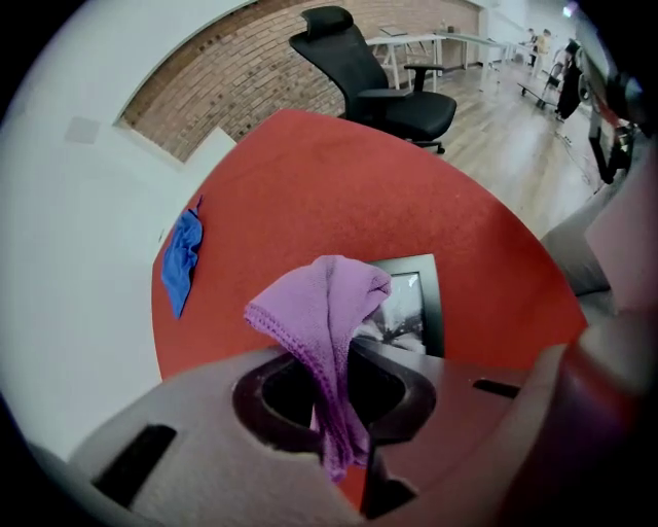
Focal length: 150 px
Estimate how far from the lens pixel 249,318 is. (in cm) Use a full sentence. Seen from the camera, pixel 249,318 lies at a depth of 8.4 cm.
What's the depth of pixel 247,231 in this frame? (in cm) Tell me briefly. The z-distance from the camera to pixel 247,231 is 23.7 cm.
What's the distance from my viewpoint to pixel 253,270? (in cm) Tell me briefly. The distance between the lens and pixel 253,270 is 20.8 cm.
What is the distance between the cloth @ 327,310 and pixel 413,318, measured point to point? (in cm) Use a full sentence. A straight line from the cloth @ 327,310 to pixel 413,318 would be 7.8 cm long.
Looking at this photo, is pixel 384,262 farther from the camera than pixel 413,318? Yep.
If I'm looking through this camera, how far away is the cloth @ 327,310? (in cm) Tell me briefly. The depth at the cloth @ 327,310 is 9.9 cm.
